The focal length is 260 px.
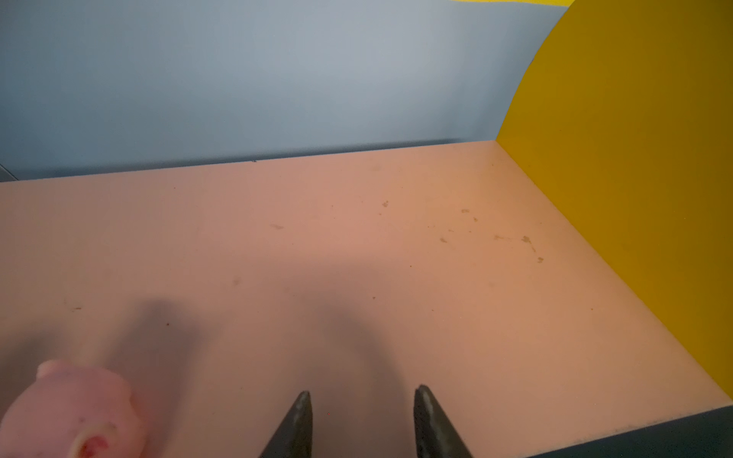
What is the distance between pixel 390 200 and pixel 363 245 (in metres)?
0.041

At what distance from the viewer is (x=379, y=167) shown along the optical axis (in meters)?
0.196

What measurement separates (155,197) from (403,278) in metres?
0.169

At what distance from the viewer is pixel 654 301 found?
4.98 inches

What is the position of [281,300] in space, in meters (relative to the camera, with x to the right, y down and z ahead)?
(-0.040, 0.025, 0.128)

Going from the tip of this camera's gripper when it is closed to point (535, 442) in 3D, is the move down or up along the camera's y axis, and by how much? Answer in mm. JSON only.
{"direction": "down", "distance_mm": 18}

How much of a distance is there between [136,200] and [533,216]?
0.856ft

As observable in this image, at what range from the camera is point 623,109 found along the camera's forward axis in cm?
13.2

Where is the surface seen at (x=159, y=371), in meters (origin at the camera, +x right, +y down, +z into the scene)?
(-0.085, 0.048, 0.108)

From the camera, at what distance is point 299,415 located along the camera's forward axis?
0.078 m

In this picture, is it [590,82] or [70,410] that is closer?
[70,410]

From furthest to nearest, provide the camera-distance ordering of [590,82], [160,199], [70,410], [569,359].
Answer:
[160,199], [590,82], [569,359], [70,410]

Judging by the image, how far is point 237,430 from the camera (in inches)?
3.79

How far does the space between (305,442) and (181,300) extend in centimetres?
9.3

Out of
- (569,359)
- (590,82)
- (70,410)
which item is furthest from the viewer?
(590,82)

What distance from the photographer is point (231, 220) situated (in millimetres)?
160

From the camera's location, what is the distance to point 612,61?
0.443ft

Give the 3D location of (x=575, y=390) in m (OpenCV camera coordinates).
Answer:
(0.089, 0.055, 0.107)

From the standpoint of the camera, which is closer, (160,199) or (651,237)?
(651,237)

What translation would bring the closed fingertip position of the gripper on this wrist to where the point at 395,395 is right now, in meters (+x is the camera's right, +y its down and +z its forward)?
(0.013, 0.005, 0.009)

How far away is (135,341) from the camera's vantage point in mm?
115

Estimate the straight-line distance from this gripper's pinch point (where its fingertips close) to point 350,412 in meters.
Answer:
0.012

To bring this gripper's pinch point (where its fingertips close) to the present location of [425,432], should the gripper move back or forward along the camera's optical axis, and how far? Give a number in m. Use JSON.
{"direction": "back", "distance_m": 0.020}

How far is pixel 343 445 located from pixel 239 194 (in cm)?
15.0

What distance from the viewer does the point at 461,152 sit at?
0.693ft

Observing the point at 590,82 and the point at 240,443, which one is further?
the point at 590,82

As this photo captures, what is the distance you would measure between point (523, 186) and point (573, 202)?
33mm
